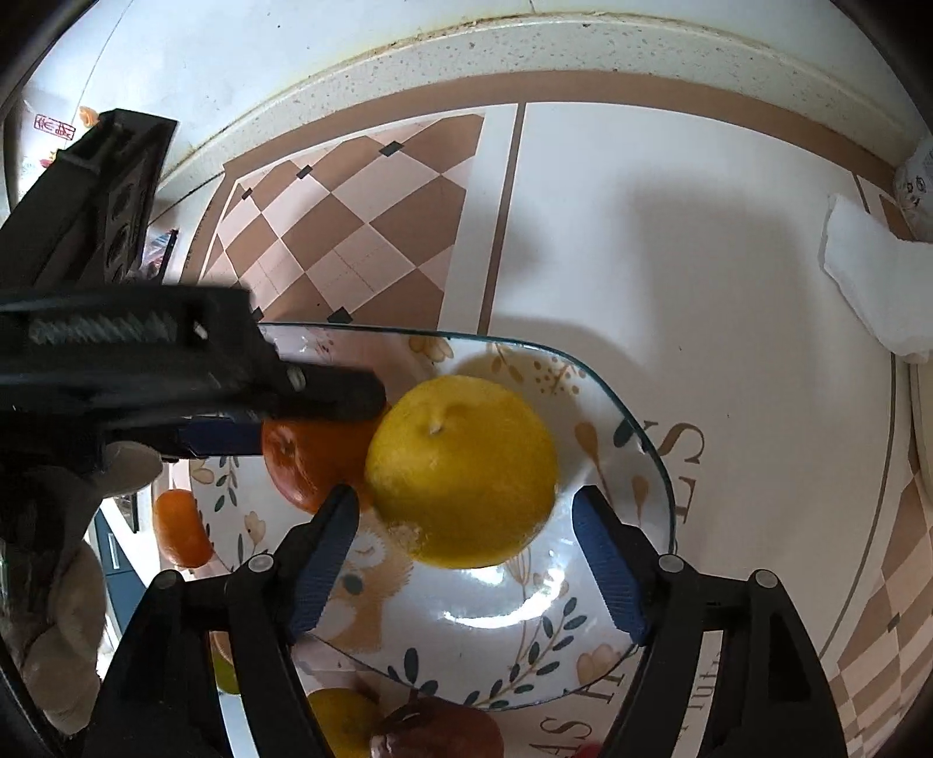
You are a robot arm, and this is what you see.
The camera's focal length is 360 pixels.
Operator: Is the yellow citrus at (461, 462) less broad than 3 cm?
Robot: no
Operator: On the screen, which way vertically is the yellow citrus at (461, 462) from the patterned oval plate at (503, 635)? Up or down?
Robot: up
